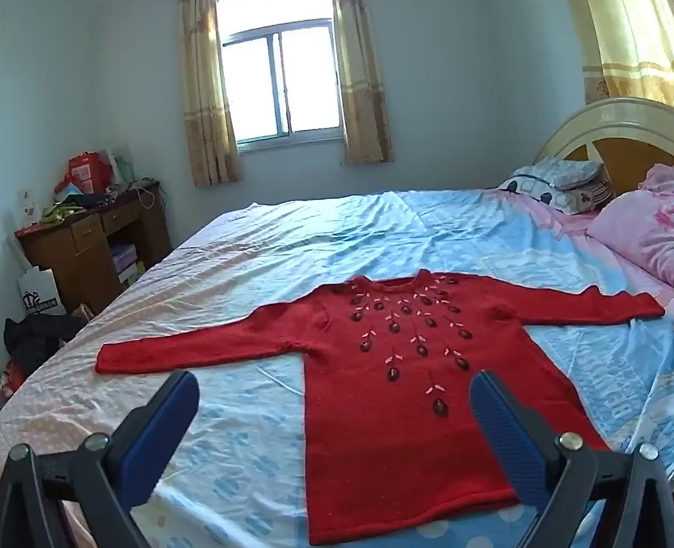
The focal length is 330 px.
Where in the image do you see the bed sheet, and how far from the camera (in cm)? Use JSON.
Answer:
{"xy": [320, 235], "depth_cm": 96.0}

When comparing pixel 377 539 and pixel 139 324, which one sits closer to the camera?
pixel 377 539

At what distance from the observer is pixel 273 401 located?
362 millimetres

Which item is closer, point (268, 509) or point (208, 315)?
point (268, 509)

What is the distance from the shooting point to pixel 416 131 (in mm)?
2002

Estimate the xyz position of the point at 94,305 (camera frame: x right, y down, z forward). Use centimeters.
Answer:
(-134.2, 17.2, 141.8)

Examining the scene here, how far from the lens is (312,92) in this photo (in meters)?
2.012

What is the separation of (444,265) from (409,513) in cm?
53.3

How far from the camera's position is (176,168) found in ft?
6.956

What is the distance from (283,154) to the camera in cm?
211.2

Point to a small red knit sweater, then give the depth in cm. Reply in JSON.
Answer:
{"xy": [394, 394], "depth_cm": 35.0}

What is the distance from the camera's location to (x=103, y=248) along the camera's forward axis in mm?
1507

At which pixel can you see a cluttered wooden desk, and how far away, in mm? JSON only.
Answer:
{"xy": [93, 241], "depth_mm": 1419}

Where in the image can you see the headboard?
(660, 129)

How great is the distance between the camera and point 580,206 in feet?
3.230

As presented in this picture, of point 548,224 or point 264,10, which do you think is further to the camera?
point 264,10

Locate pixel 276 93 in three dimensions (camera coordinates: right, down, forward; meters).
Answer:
(-0.426, -1.279, 2.006)

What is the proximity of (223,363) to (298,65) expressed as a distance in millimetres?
2196

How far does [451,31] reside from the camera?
1.712 m

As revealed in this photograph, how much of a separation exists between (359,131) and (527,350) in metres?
1.891

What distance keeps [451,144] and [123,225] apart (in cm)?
224.7
